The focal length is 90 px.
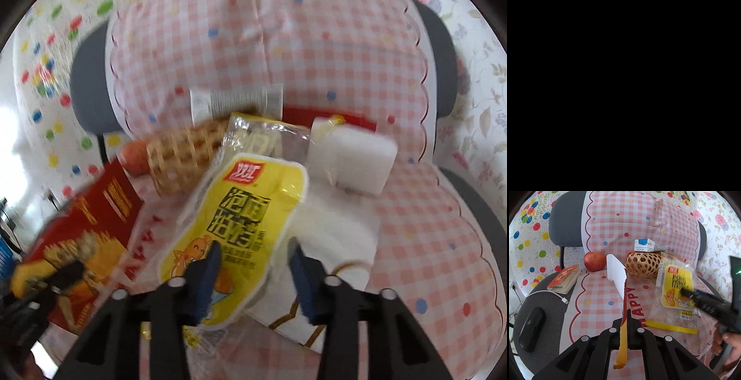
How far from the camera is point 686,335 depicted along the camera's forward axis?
0.134 meters

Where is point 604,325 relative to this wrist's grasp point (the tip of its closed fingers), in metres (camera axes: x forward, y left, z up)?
(0.016, 0.037, -0.028)

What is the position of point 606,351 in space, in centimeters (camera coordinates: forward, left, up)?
(5.2, 1.4, -4.3)

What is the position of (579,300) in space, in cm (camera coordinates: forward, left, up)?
(18.3, 10.4, -2.3)

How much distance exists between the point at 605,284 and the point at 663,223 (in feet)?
1.024

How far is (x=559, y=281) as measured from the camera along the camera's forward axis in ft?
0.604

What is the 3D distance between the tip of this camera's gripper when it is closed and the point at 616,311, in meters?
0.046

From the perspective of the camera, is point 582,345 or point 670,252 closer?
point 582,345

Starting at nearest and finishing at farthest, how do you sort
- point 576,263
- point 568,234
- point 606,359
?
point 606,359 → point 568,234 → point 576,263

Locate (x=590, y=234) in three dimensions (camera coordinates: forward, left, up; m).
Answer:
(0.243, 0.118, 0.186)

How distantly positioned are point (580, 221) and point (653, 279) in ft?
1.031

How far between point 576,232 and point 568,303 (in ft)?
0.776

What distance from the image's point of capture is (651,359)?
0.044 metres

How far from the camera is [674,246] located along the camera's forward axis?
32.2 cm

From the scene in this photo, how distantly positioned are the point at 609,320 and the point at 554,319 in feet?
0.386

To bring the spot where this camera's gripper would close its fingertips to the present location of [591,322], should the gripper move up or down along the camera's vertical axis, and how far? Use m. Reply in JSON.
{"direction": "down", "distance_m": 0.024}

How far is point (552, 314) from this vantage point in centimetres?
13.6

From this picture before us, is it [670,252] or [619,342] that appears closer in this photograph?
[619,342]

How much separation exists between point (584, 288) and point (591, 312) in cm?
8.0

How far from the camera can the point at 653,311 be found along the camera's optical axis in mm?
175

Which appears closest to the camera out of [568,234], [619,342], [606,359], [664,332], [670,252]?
[606,359]

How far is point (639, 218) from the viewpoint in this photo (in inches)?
8.84

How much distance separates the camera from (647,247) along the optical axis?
22.7 centimetres

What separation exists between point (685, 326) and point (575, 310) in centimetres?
23.2

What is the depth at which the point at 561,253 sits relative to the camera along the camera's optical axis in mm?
259

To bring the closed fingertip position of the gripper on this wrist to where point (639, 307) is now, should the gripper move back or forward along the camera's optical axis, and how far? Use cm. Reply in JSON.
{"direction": "forward", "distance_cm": 5.2}

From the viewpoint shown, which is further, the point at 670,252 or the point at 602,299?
the point at 670,252
